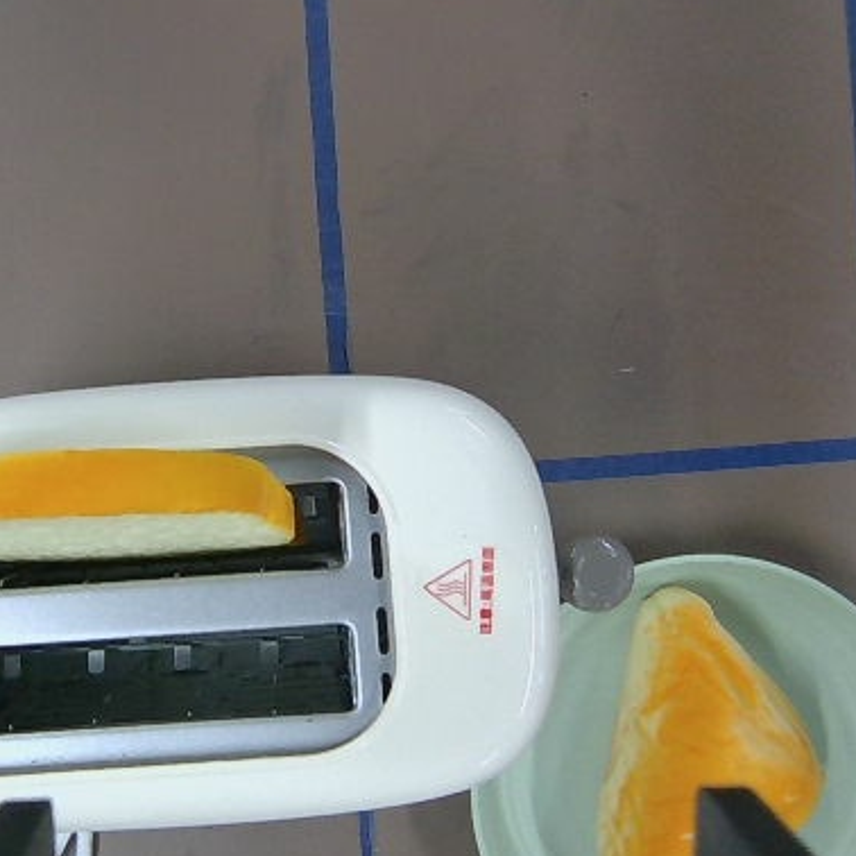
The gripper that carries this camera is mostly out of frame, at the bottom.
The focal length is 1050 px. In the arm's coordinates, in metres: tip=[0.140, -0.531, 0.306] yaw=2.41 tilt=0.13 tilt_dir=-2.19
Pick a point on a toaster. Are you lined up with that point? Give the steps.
Toaster: at (354, 666)
Going straight down, the gripper lands at: (341, 649)
Error right in the image ≈ 0.003 m
Error up in the image ≈ -0.005 m
Image right, in the arm's axes = (cos(yaw), sin(yaw)) = (cos(2.41), sin(2.41)) = (-0.744, 0.668)
Image up, in the arm's axes = (-sin(yaw), cos(yaw)) = (-0.668, -0.744)
Move = error right * image right + error up * image up = 0.003 * (-0.744, 0.668) + (-0.005) * (-0.668, -0.744) = (0.001, 0.006) m
New position = tip + move = (0.140, -0.531) + (0.001, 0.006) = (0.141, -0.525) m
Length of the move = sqrt(0.001^2 + 0.006^2) = 0.006 m
Lined up (within 0.02 m)? 0.006 < 0.02, so yes
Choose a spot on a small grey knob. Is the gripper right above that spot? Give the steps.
Small grey knob: at (598, 560)
Going straight down, the gripper lands at: (341, 649)
Error right in the image ≈ 0.081 m
Error up in the image ≈ 0.024 m
Image right, in the arm's axes = (cos(yaw), sin(yaw)) = (cos(2.41), sin(2.41)) = (-0.744, 0.668)
Image up, in the arm's axes = (-sin(yaw), cos(yaw)) = (-0.668, -0.744)
Move = error right * image right + error up * image up = 0.081 * (-0.744, 0.668) + 0.024 * (-0.668, -0.744) = (-0.076, 0.036) m
New position = tip + move = (0.140, -0.531) + (-0.076, 0.036) = (0.064, -0.495) m
Length of the move = sqrt((-0.076)^2 + 0.036^2) = 0.084 m
Lined up (within 0.02 m)? 0.084 >= 0.02, so no
